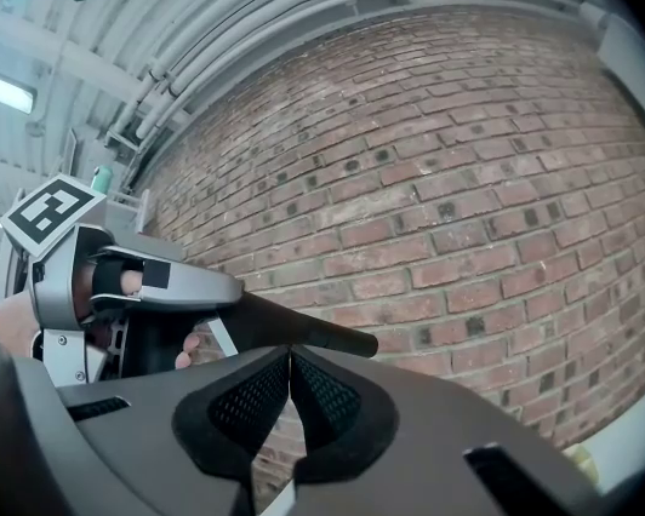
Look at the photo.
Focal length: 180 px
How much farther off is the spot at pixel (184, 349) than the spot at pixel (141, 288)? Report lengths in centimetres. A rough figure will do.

About 4 centimeters

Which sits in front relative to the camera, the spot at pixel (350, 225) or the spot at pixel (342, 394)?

The spot at pixel (342, 394)

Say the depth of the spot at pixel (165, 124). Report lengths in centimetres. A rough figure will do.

About 80 centimeters

